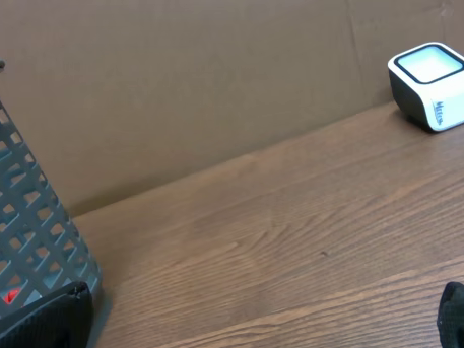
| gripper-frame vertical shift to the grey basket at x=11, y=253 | 9.7 cm down |
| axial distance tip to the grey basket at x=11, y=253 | 14.4 cm |
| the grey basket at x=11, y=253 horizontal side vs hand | Left |
